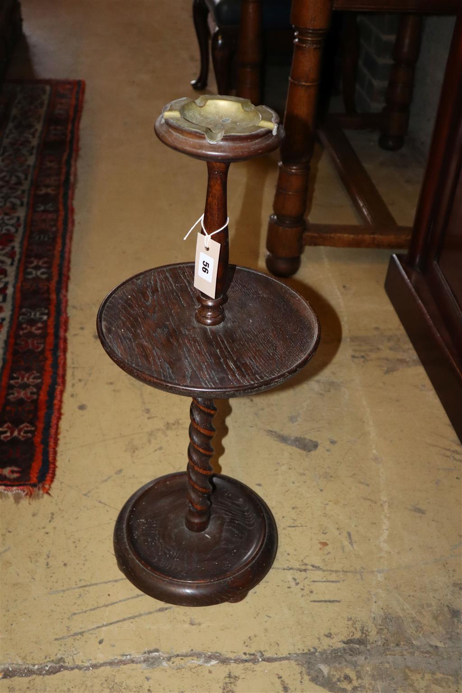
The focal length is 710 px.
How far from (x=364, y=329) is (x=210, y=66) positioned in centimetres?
268

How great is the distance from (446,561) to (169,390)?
82 cm

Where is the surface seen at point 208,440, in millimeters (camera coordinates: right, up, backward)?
(-44, -180, -1359)

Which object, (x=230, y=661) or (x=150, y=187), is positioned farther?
(x=150, y=187)

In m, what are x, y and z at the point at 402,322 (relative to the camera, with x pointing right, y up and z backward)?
(0.54, 0.07, -2.25)

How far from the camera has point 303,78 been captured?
2.01 metres

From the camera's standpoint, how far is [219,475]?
1645 mm

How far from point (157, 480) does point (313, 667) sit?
0.52 meters

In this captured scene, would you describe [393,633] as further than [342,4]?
No

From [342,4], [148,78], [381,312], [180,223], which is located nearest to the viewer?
[342,4]

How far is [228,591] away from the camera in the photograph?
1.42 m

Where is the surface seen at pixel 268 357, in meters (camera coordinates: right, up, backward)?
(0.06, -0.02, -1.16)

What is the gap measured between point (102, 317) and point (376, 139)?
2.55 meters

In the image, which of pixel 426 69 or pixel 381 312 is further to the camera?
pixel 426 69

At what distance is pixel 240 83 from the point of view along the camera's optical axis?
9.80ft

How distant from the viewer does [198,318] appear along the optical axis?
3.99ft

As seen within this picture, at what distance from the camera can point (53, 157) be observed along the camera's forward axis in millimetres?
3143

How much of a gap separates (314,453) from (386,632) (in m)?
0.49

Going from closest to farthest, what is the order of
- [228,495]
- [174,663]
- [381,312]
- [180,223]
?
[174,663] < [228,495] < [381,312] < [180,223]

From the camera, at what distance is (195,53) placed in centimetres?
446

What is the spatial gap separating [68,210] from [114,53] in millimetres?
2127

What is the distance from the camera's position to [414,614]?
1442mm

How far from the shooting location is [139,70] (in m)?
4.15
